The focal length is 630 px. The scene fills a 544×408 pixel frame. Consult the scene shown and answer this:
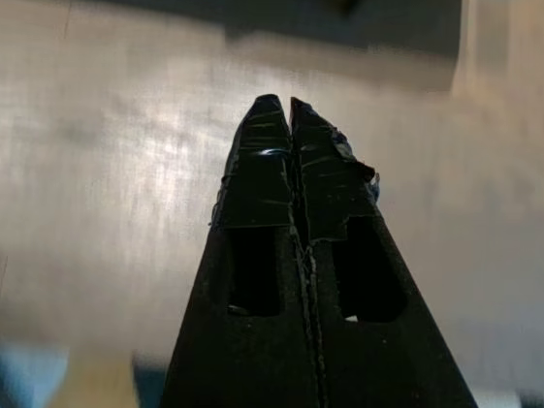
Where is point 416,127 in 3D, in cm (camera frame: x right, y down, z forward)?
(17.5, -9.5, 77.7)

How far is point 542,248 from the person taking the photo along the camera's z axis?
2.586ft

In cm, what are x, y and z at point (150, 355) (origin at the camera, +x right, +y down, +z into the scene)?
(-13.3, 16.3, 68.4)

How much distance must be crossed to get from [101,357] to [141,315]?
60 millimetres

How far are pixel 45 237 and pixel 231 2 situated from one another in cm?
35.7

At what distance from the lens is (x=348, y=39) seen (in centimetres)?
77.5

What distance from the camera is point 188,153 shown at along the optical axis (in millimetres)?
721

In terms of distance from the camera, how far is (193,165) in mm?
721

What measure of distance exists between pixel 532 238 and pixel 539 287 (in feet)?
0.19

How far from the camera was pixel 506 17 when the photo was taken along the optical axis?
0.82 metres

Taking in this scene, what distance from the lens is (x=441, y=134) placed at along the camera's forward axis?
78.2 centimetres

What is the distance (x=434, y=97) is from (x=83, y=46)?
43.3 cm

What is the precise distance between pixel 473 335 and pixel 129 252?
40.8 centimetres

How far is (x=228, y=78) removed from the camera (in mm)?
741

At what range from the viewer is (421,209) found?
765 millimetres

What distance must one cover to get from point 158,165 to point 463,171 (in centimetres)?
36.9

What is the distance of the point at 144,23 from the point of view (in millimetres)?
732

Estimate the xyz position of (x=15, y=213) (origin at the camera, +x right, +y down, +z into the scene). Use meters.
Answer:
(-0.286, 0.011, 0.678)
